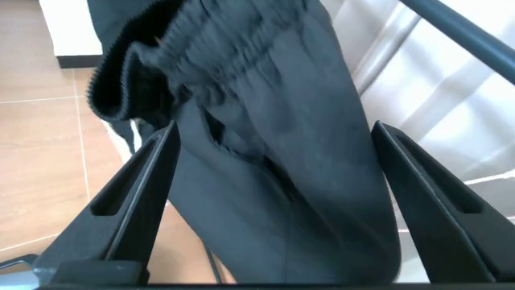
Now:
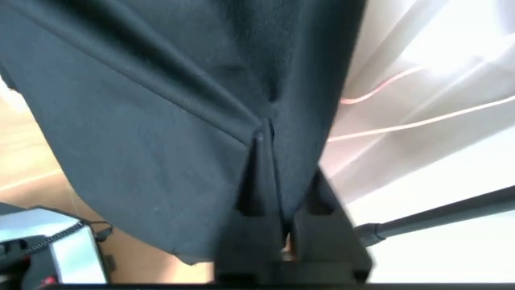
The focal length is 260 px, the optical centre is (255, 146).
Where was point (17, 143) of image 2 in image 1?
[55, 197]
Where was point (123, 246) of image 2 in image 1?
out of view
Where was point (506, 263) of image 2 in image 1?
out of view
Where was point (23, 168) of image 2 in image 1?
[56, 221]
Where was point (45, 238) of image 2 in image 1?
out of view
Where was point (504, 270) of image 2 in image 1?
out of view
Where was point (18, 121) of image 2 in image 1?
[60, 176]
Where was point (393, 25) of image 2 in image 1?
[403, 124]
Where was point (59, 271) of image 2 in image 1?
out of view
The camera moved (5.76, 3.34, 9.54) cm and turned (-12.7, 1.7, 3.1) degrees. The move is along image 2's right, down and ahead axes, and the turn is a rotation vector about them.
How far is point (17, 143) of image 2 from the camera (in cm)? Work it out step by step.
Same point in image 1: (55, 197)
Lens distortion: small
Without the rotation = (55, 197) rotated by (12.7, -1.7, -3.1) degrees = (49, 150)
Shift in x = 49 − 17 = 32 px
Pixels from centre = 49 − 255 = -206 px
Depth = (focal length × move right − pixels from centre × move ahead) / shift = (260 × 5.76 − (-206) × 9.54) / 32 = (1497.6 − (-1965.24)) / 32 = 3462.84 / 32 = 108.2 cm
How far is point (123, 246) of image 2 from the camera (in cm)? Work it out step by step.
Same point in image 1: out of view, so can't triangulate
Depth by eye ≈ 101.8 cm
